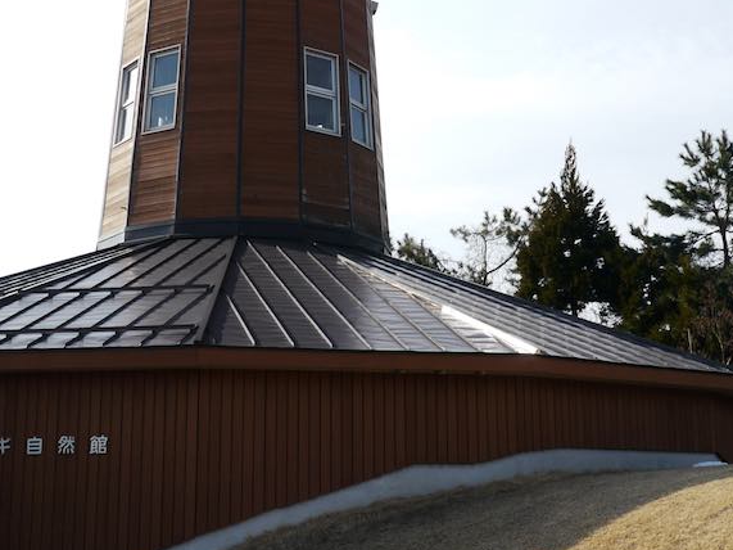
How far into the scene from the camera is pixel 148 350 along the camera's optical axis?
35.6ft

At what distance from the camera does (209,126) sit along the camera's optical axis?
16.8 metres

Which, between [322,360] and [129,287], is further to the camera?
[129,287]

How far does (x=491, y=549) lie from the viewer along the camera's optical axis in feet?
31.1

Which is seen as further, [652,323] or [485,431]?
[652,323]

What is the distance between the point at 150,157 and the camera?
16984mm

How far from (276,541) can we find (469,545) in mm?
1940

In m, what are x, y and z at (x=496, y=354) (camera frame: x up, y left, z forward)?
(-0.76, -1.25, 11.58)

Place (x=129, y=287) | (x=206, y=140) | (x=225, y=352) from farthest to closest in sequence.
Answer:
(x=206, y=140), (x=129, y=287), (x=225, y=352)

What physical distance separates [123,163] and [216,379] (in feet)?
23.0

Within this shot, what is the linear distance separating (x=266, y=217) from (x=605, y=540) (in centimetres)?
839

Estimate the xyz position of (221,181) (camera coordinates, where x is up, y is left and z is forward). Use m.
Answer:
(1.28, 1.98, 16.41)

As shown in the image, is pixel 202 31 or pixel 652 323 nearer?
pixel 202 31

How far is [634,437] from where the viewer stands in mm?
12887

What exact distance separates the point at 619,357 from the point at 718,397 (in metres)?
2.07

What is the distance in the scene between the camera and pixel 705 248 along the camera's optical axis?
38.0 m

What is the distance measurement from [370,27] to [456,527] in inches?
418

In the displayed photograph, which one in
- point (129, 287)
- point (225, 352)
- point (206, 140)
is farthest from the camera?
point (206, 140)

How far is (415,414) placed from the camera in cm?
1164

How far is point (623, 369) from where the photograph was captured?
12.4 m

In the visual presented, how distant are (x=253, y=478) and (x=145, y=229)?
640 cm

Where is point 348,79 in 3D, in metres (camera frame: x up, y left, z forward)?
(2.94, 0.27, 17.87)

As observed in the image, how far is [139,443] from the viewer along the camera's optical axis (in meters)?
11.2
